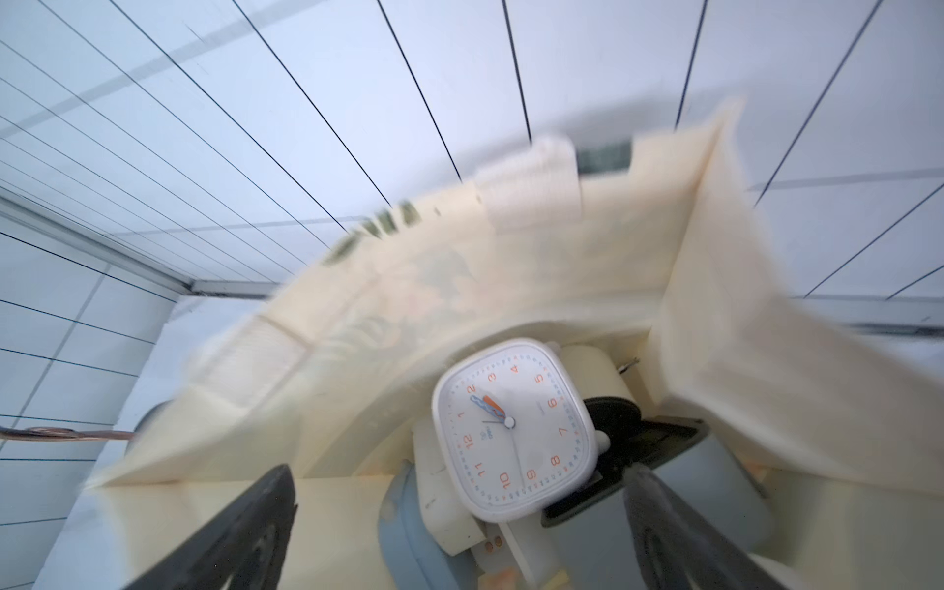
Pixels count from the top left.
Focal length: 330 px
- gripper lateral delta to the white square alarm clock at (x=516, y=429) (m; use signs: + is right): 0.029
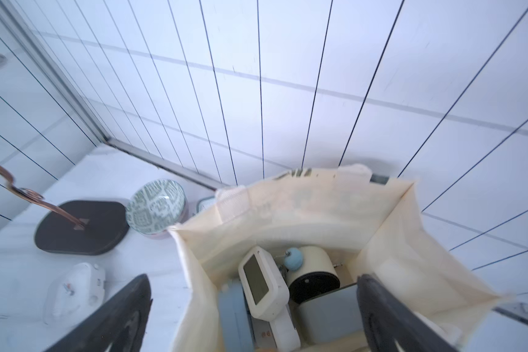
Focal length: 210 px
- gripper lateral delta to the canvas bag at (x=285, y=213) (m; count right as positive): 0.042
